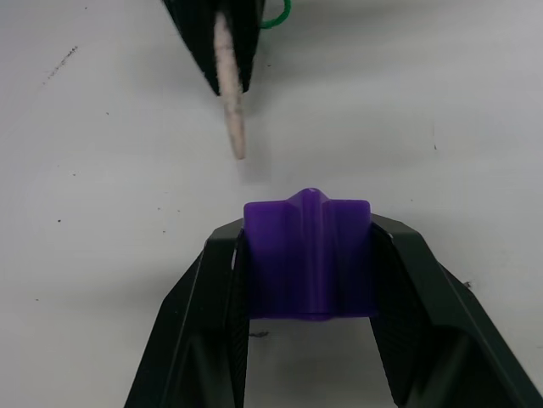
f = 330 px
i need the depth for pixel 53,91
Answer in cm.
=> 11.5 centimeters.
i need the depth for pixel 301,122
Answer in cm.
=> 11.1 centimeters.
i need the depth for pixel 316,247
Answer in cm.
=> 7.3 centimeters.
